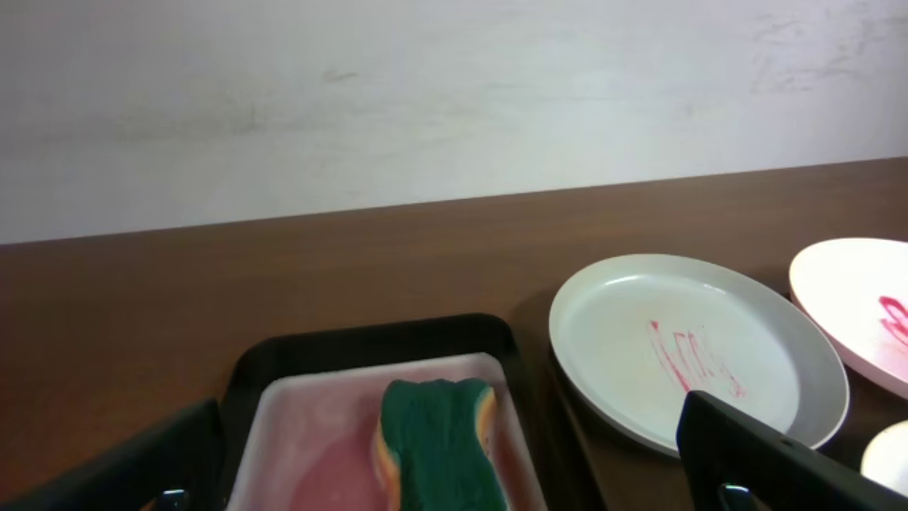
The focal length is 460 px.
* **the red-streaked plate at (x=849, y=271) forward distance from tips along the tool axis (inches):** 10.8
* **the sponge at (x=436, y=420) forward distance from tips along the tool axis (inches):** 4.9
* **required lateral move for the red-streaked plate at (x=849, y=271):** right
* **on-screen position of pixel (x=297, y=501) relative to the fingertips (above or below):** below
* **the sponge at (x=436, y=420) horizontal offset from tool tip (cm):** 1.1 left
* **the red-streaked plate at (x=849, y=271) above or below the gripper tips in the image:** above
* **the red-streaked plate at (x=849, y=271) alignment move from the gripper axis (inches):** 13.3 right, then 4.4 down
